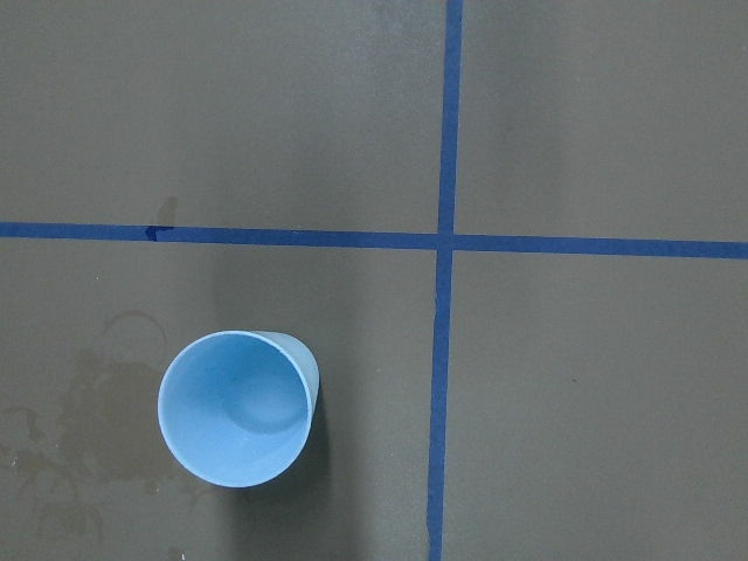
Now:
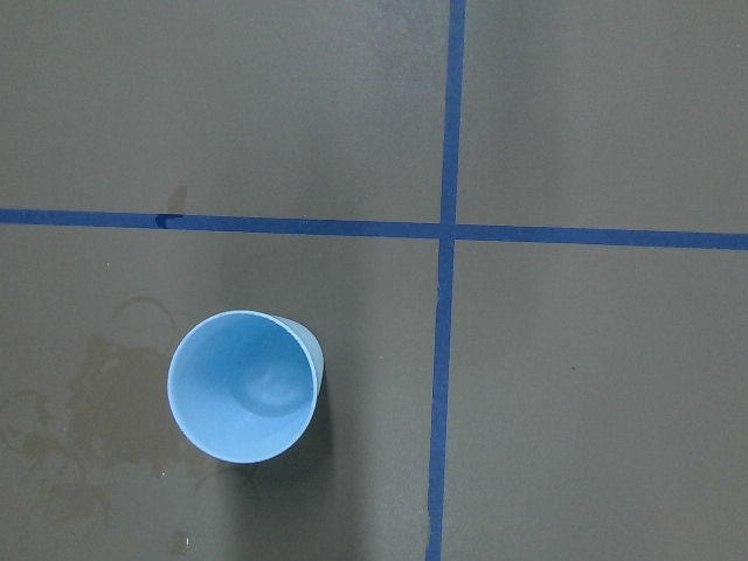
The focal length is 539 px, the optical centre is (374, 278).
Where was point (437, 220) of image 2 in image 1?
[435, 230]
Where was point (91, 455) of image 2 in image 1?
[84, 472]
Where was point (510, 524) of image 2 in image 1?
[511, 539]
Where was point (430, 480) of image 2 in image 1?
[429, 496]
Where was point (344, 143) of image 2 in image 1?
[338, 151]
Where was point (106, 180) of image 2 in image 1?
[94, 191]
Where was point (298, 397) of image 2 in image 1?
[293, 416]
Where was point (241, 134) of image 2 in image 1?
[232, 143]
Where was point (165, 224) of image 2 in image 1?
[155, 237]
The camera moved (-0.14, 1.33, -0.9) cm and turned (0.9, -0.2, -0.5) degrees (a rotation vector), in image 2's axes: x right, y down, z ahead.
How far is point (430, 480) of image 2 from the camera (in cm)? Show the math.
In image 1: (429, 496)
Lens distortion: small
Without the rotation = (429, 496) rotated by (-0.9, 0.2, 0.5) degrees = (429, 506)
Disparity in y = 506 − 480 = 26 px
Pixels from centre = 506 − 278 = 228 px
Depth = (focal length × move down − pixels from centre × move ahead) ÷ disparity = (539 × 1.33 − 228 × (-0.9)) ÷ 26 = (716.87 − (-205.2)) ÷ 26 = 922.07 ÷ 26 = 35.5 cm
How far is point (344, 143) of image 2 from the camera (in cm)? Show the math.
In image 1: (338, 151)
Lens distortion: small
Without the rotation = (338, 151) rotated by (-0.9, 0.2, 0.5) degrees = (341, 160)
Disparity in y = 160 − 143 = 17 px
Pixels from centre = 160 − 278 = -118 px
Depth = (focal length × move down − pixels from centre × move ahead) ÷ disparity = (539 × 1.33 − (-118) × (-0.9)) ÷ 17 = (716.87 − 106.2) ÷ 17 = 610.67 ÷ 17 = 35.9 cm
